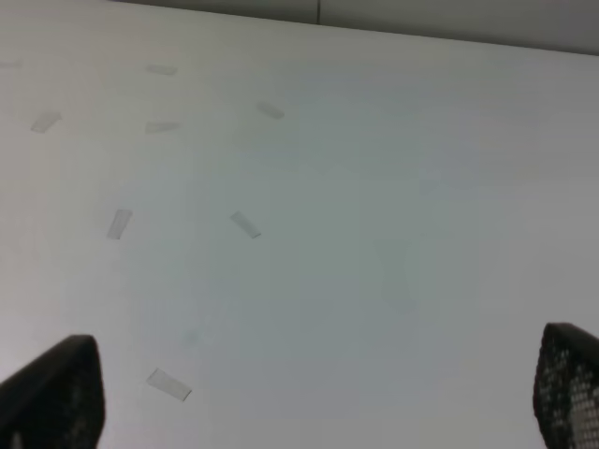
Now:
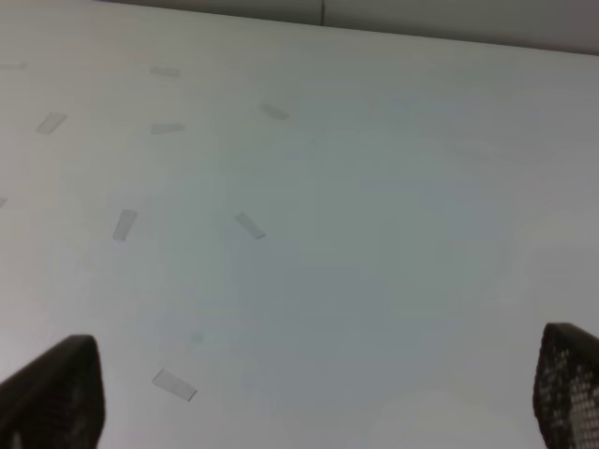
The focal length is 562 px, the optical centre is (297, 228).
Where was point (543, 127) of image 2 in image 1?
[539, 127]
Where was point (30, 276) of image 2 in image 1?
[23, 275]
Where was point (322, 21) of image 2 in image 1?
[318, 20]
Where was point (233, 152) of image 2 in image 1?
[229, 151]
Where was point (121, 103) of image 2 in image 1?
[116, 101]
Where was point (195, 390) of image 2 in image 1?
[189, 390]
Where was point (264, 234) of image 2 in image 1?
[259, 233]
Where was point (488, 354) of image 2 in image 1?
[483, 355]
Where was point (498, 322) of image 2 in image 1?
[494, 322]
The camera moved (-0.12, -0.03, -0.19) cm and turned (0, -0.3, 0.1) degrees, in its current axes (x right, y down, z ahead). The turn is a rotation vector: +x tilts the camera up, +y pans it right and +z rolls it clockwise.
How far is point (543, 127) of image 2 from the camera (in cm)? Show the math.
Match in image 1: (539, 127)
Lens distortion: small
Without the rotation = (539, 127) rotated by (0, 0.3, -0.1) degrees = (542, 126)
Disparity in x = 542 − 543 = -1 px, too small to triangulate
Depth by eye ≈ 54.6 cm
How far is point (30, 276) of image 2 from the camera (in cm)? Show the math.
Match in image 1: (23, 275)
Lens distortion: small
Without the rotation = (23, 275) rotated by (0, 0.3, -0.1) degrees = (27, 275)
Disparity in x = 27 − 30 = -3 px, too small to triangulate
Depth by eye ≈ 42.8 cm
